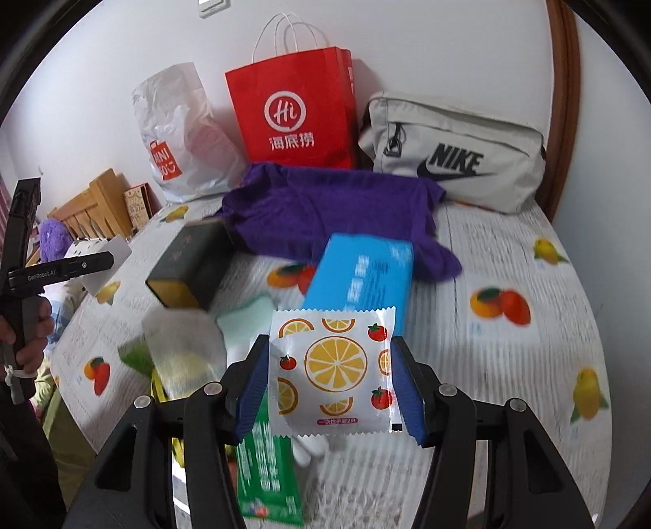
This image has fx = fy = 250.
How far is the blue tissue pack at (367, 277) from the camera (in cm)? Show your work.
Actual size ≈ 8.7 cm
Endpoints: (319, 264), (409, 290)
Size in the image = √((409 − 319)² + (290 − 264)²) = 94 px
Distance from the camera = focal length × actual size ÷ size in the image = 250 × 8.7 ÷ 94 = 23.1 cm
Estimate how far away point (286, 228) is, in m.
0.372
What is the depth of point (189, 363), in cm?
20.0
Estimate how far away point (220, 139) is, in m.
0.449
